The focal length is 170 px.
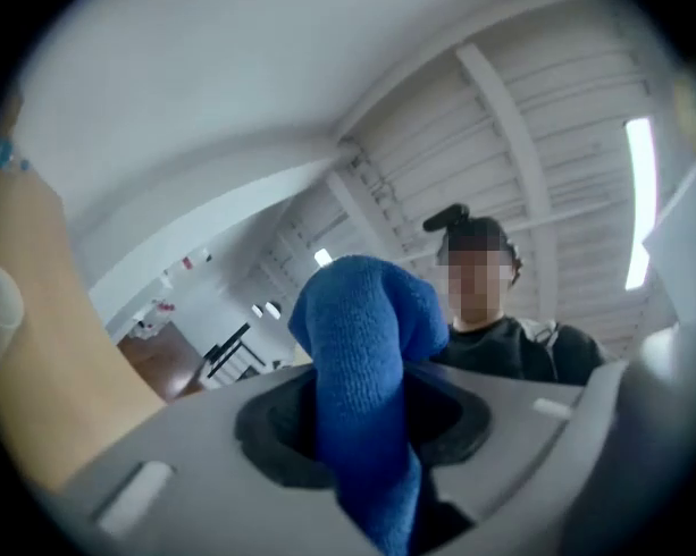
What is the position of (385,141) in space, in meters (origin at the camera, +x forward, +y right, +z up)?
(1.435, 0.371, 1.391)

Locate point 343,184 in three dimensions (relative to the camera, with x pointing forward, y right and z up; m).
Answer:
(1.684, -0.052, 0.998)

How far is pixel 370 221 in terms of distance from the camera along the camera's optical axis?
189.3 cm

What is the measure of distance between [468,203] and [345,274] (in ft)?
6.27

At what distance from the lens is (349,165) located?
1783mm

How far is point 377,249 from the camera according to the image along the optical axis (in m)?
2.01

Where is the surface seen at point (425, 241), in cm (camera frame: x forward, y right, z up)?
(197.0, 95.0, 45.7)

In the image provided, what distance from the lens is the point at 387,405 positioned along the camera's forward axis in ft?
0.23

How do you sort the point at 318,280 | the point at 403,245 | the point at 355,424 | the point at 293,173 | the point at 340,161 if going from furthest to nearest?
1. the point at 403,245
2. the point at 340,161
3. the point at 293,173
4. the point at 318,280
5. the point at 355,424

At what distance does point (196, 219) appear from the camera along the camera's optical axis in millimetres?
765

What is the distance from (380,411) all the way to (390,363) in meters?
0.02

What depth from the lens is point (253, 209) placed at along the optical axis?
1225 millimetres

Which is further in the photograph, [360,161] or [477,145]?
[360,161]

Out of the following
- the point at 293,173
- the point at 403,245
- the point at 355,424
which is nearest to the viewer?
the point at 355,424

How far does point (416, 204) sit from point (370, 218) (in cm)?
53.6

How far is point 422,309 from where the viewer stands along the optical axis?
0.299ft

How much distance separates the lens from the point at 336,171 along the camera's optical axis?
5.382ft

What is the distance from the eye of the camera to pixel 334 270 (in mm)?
95

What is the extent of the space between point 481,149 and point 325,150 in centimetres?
137.3

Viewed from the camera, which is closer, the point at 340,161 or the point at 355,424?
the point at 355,424

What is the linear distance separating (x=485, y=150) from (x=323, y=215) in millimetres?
2153

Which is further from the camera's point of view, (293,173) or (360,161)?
(360,161)

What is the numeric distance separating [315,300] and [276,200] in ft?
5.29
